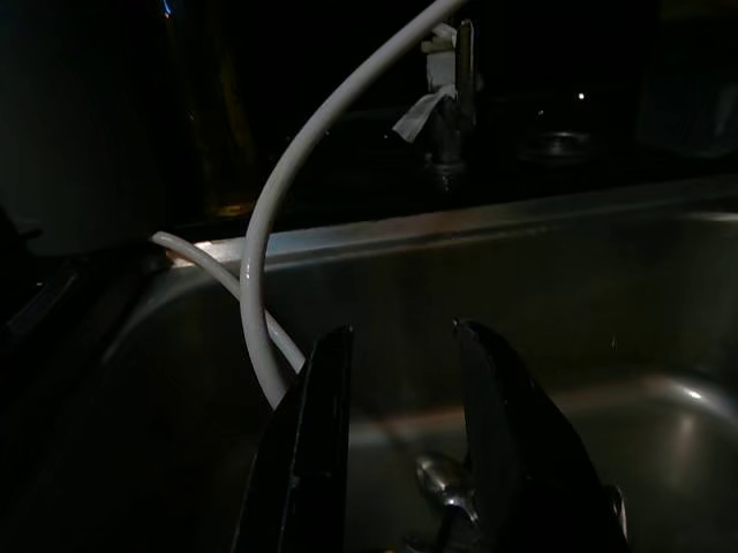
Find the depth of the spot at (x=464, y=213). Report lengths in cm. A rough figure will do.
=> 37 centimetres or so.
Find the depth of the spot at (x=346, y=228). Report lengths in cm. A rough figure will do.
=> 37 centimetres or so.
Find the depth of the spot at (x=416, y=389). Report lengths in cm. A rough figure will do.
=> 42 centimetres or so.
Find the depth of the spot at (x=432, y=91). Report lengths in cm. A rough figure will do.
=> 37 centimetres or so.
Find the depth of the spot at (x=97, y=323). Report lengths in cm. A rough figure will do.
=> 29 centimetres or so.
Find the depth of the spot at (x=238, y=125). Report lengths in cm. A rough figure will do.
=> 35 centimetres or so.
